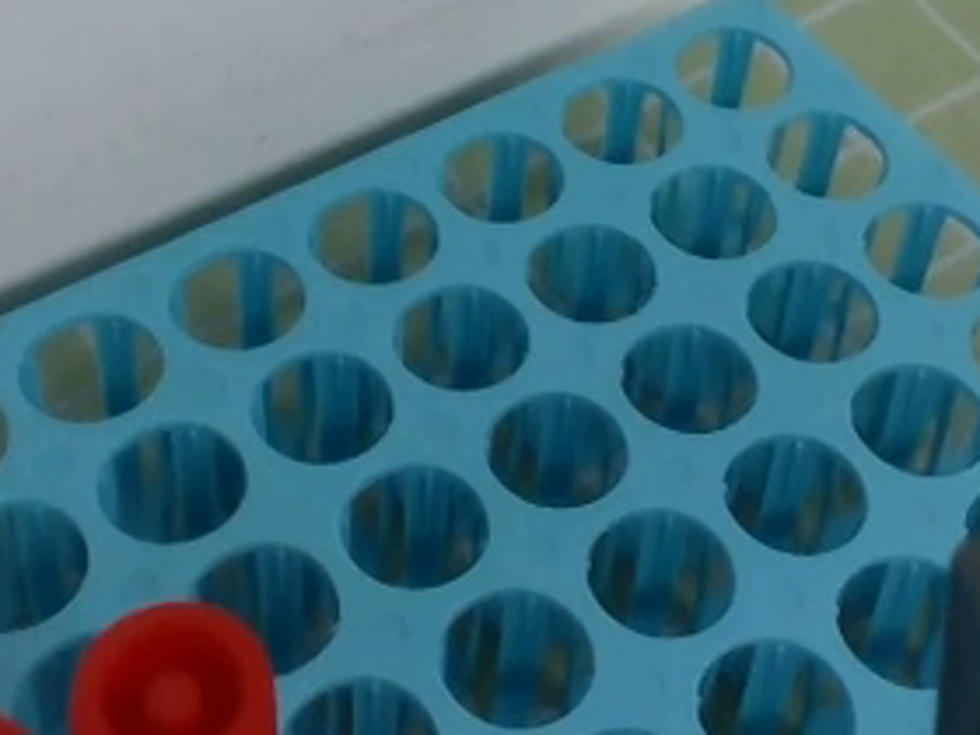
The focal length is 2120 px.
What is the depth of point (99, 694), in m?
0.309
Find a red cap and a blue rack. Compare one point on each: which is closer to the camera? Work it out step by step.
Red cap: pixel (176, 715), depth ≈ 30.8 cm
Blue rack: pixel (579, 421), depth ≈ 42.6 cm
Compare the depths: 30.8 < 42.6
Closer: red cap
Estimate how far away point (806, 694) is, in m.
0.389
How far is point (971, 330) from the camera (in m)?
0.443
